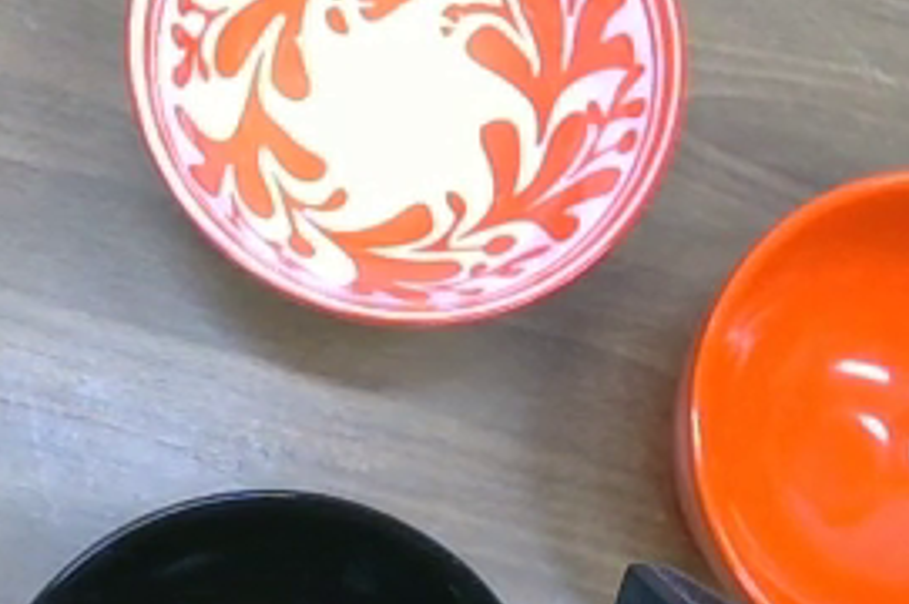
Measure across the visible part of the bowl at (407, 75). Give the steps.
Actual size ≈ 11.4 cm
Edges: (129, 57), (682, 57)
Apparent size = 682 - 129 = 553 px
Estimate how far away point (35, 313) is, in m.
0.313
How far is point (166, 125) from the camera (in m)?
0.265
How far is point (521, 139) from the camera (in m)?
0.306
